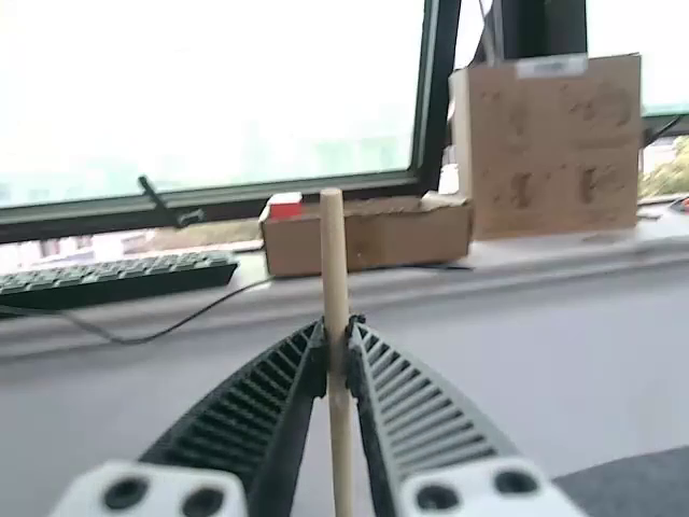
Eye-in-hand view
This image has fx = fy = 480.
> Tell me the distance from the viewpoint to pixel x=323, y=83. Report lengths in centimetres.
69.9
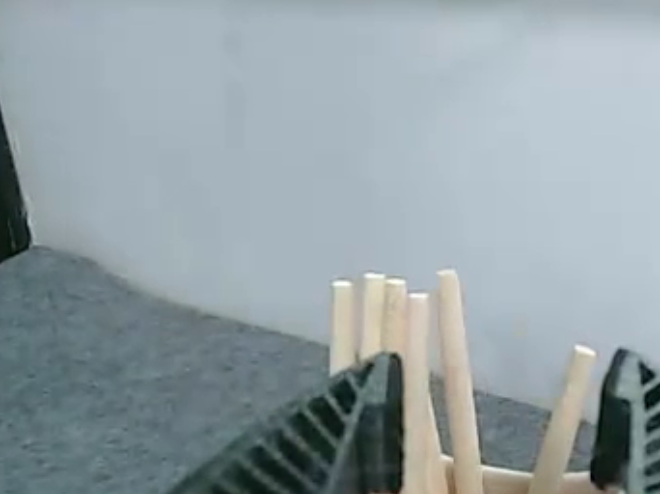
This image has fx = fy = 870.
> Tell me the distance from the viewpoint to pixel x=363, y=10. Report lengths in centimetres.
43.8
